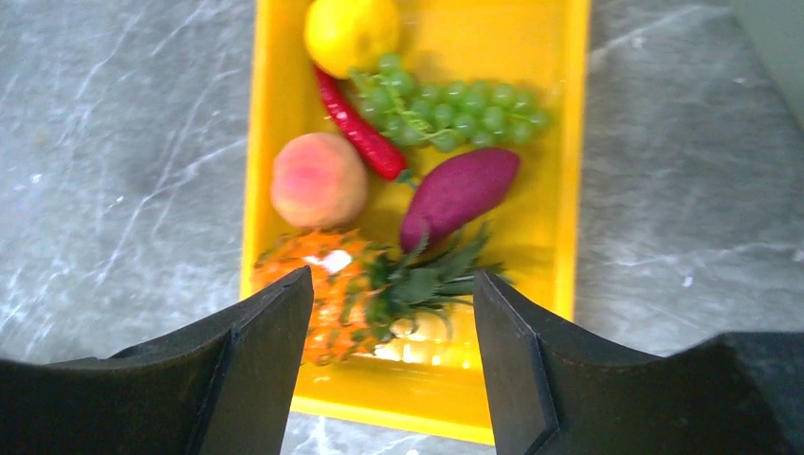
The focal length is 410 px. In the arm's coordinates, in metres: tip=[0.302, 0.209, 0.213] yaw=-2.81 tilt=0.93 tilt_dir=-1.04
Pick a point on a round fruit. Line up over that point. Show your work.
Round fruit: at (353, 27)
Going straight down, the gripper lands at: (454, 258)
Offset right in the image ≈ -0.075 m
Offset up in the image ≈ 0.172 m
Image right, in the arm's axes = (cos(yaw), sin(yaw)) = (cos(-2.81), sin(-2.81)) = (-0.946, -0.326)
Image up, in the arm's axes = (-sin(yaw), cos(yaw)) = (0.326, -0.946)
Move = offset right × image right + offset up × image up = -0.075 × (-0.946, -0.326) + 0.172 × (0.326, -0.946) = (0.127, -0.138) m
Goal = tip + move = (0.302, 0.209) + (0.127, -0.138) = (0.429, 0.071) m
Distance to move = √(0.127² + (-0.138)²) = 0.188 m
Already lined up (within 0.02 m)? 0.188 ≥ 0.02, so no
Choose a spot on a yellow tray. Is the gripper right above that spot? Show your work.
Yellow tray: at (503, 40)
Going straight down, the gripper lands at: (454, 258)
Offset right in the image ≈ 0.032 m
Offset up in the image ≈ 0.177 m
Image right, in the arm's axes = (cos(yaw), sin(yaw)) = (cos(-2.81), sin(-2.81)) = (-0.946, -0.326)
Image up, in the arm's axes = (-sin(yaw), cos(yaw)) = (0.326, -0.946)
Move = offset right × image right + offset up × image up = 0.032 × (-0.946, -0.326) + 0.177 × (0.326, -0.946) = (0.027, -0.178) m
Goal = tip + move = (0.302, 0.209) + (0.027, -0.178) = (0.329, 0.031) m
Distance to move = √(0.027² + (-0.178)²) = 0.180 m
Lined up (within 0.02 m)? 0.180 ≥ 0.02, so no
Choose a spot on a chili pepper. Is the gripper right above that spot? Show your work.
Chili pepper: at (375, 147)
Going straight down, the gripper lands at: (454, 258)
Offset right in the image ≈ -0.067 m
Offset up in the image ≈ 0.087 m
Image right, in the arm's axes = (cos(yaw), sin(yaw)) = (cos(-2.81), sin(-2.81)) = (-0.946, -0.326)
Image up, in the arm's axes = (-sin(yaw), cos(yaw)) = (0.326, -0.946)
Move = offset right × image right + offset up × image up = -0.067 × (-0.946, -0.326) + 0.087 × (0.326, -0.946) = (0.092, -0.060) m
Goal = tip + move = (0.302, 0.209) + (0.092, -0.060) = (0.394, 0.149) m
Distance to move = √(0.092² + (-0.060)²) = 0.110 m
Lined up (within 0.02 m)? 0.110 ≥ 0.02, so no
